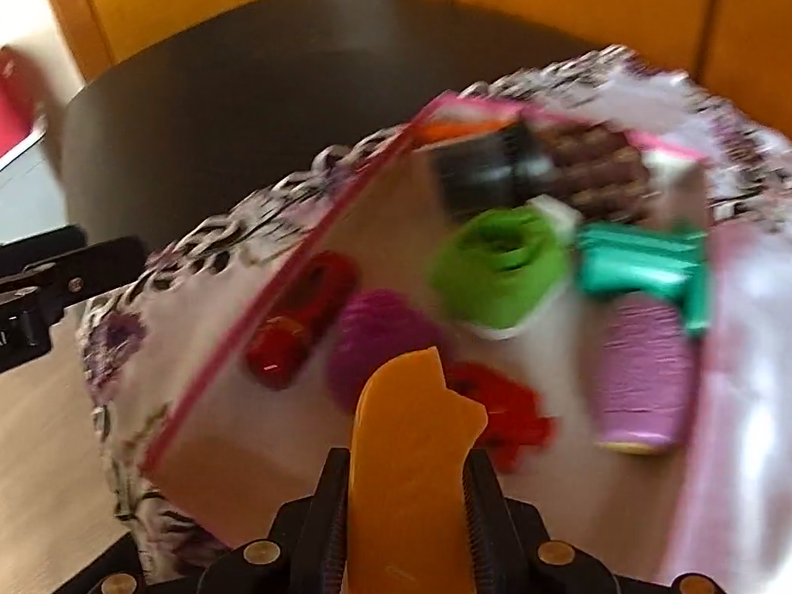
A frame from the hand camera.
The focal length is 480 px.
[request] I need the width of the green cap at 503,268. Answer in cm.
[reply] 4.9 centimetres
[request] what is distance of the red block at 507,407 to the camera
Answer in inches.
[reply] 6.9 inches
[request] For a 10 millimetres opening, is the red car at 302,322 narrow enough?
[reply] no
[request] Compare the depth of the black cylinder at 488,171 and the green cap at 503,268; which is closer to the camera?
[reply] the green cap
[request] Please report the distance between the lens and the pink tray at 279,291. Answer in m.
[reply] 0.212 metres
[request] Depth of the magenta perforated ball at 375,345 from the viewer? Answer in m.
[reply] 0.177 metres
